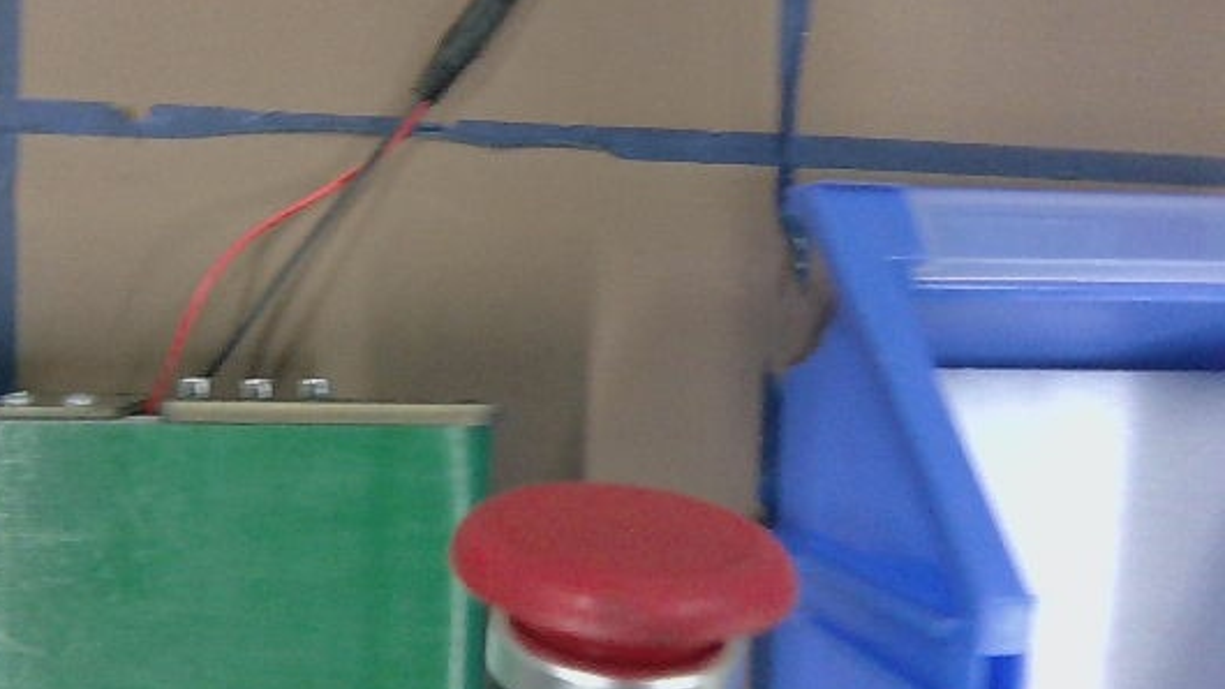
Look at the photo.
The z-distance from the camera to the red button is 12.4 cm.
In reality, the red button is 4.1 cm wide.
